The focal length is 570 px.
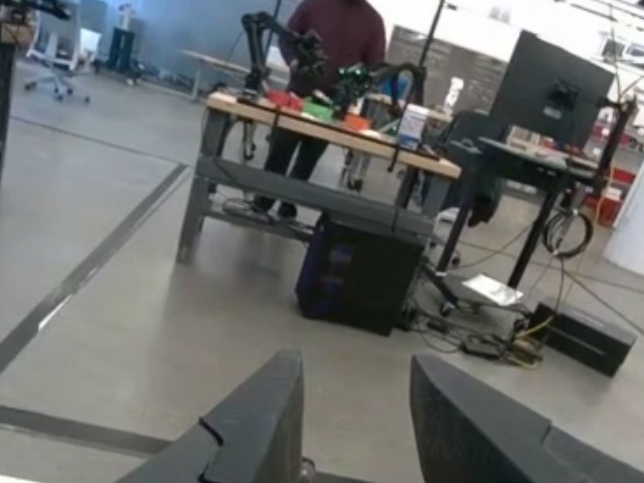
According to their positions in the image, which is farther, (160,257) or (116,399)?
(160,257)

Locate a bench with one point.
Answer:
(329, 127)

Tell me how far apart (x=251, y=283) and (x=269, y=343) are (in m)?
0.428

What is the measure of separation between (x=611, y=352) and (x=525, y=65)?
1.461 m

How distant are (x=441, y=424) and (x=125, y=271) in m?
2.200

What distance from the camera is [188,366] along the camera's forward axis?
5.646 feet

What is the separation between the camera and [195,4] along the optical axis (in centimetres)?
458.7

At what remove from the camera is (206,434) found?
69mm

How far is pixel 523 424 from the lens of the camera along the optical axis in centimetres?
7.4

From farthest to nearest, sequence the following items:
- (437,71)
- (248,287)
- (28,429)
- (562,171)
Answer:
(437,71), (562,171), (248,287), (28,429)

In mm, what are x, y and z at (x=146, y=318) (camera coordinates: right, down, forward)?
(-595, 262, 1896)

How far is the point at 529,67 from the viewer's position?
2946mm

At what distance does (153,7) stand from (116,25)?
35.6cm

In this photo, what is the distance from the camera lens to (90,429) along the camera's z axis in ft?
4.528

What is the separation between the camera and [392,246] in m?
2.326

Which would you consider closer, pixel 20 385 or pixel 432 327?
pixel 20 385

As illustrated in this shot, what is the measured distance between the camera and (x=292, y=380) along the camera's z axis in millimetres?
89

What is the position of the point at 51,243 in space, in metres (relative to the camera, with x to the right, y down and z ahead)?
(-1.060, 0.008, 2.196)
